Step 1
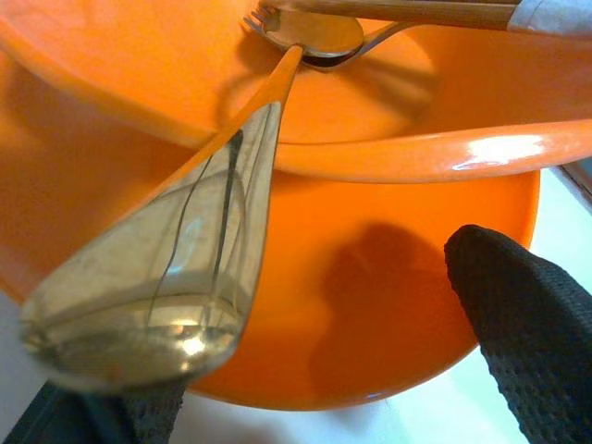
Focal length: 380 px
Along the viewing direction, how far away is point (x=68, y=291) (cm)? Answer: 5.2 centimeters
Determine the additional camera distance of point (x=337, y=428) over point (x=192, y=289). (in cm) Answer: 5.4 centimeters
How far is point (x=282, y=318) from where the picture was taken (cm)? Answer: 9.9 centimeters
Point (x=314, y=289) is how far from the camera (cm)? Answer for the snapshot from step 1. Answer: 10.5 centimeters
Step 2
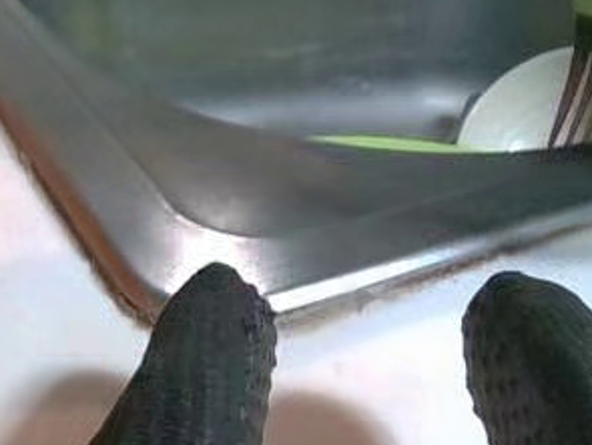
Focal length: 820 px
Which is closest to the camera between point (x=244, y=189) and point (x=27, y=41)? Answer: point (x=244, y=189)
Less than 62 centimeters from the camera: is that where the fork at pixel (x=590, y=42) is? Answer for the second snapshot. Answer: yes
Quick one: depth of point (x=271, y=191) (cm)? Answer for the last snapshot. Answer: 18.2 centimeters
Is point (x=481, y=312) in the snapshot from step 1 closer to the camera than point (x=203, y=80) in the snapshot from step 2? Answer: yes
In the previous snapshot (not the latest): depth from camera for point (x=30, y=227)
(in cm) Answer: 9.0 centimeters
